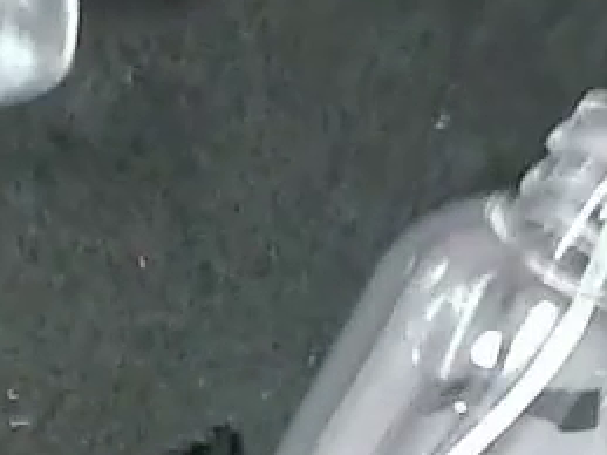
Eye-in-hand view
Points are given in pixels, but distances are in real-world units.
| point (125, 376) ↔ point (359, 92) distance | 6 centimetres |
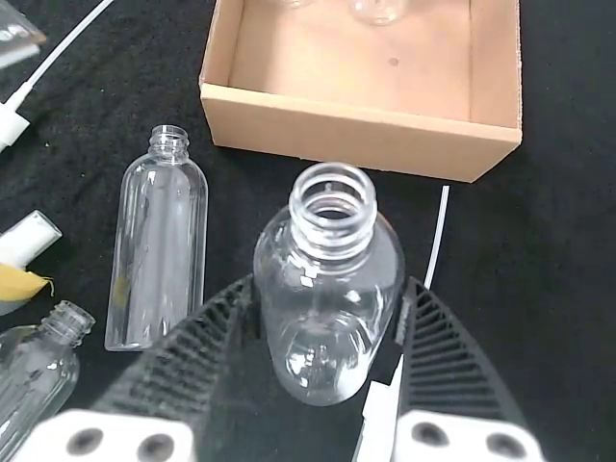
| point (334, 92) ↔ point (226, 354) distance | 19 centimetres |
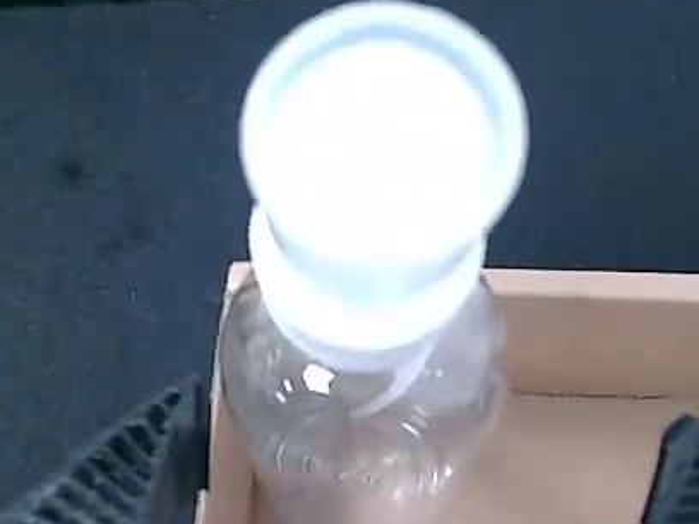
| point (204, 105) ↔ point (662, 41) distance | 14 centimetres |
